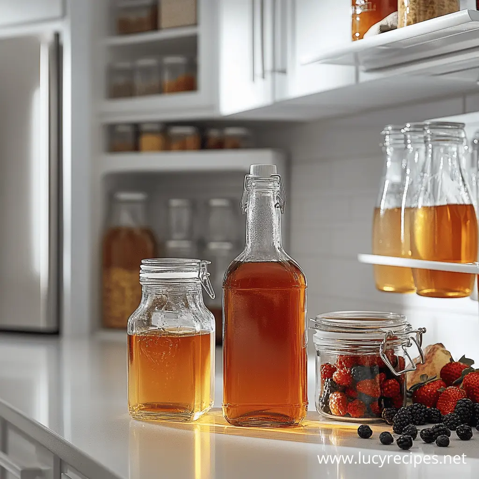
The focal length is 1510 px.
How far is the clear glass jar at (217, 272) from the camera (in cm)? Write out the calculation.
Edges: (219, 241), (218, 344)
Real size ≈ 14.7 cm
Apparent size = sqrt((219 - 218)^2 + (344 - 241)^2) = 103 px
Distance from the camera = focal length * real size / apparent size = 1510 * 14.7 / 103 = 215.5 cm
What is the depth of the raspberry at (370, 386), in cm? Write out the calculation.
Edges: (356, 386), (380, 386)
Real size ≈ 2.4 cm
Apparent size = 380 - 356 = 24 px
Distance from the camera = focal length * real size / apparent size = 1510 * 2.4 / 24 = 151.0 cm
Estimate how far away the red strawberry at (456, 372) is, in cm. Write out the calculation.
Edges: (469, 358), (446, 386)
Real size ≈ 3.8 cm
Apparent size = sqrt((469 - 446)^2 + (386 - 358)^2) = 36 px
Distance from the camera = focal length * real size / apparent size = 1510 * 3.8 / 36 = 159.4 cm
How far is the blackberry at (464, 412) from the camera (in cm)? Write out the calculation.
Edges: (463, 398), (463, 423)
Real size ≈ 2.6 cm
Apparent size = 423 - 398 = 25 px
Distance from the camera = focal length * real size / apparent size = 1510 * 2.6 / 25 = 157.0 cm
